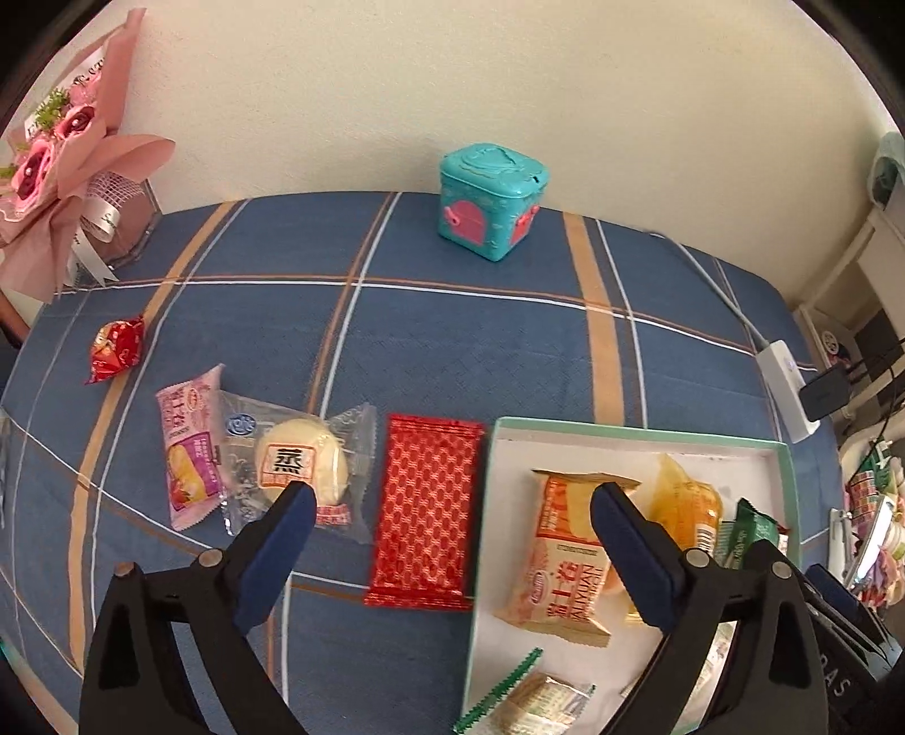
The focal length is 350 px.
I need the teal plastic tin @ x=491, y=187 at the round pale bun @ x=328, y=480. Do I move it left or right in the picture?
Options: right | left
left
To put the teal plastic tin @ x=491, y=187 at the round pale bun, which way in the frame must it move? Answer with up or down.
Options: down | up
down
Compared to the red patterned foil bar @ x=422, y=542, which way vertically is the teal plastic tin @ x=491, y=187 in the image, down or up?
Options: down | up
up
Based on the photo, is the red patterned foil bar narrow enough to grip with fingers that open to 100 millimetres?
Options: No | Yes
Yes
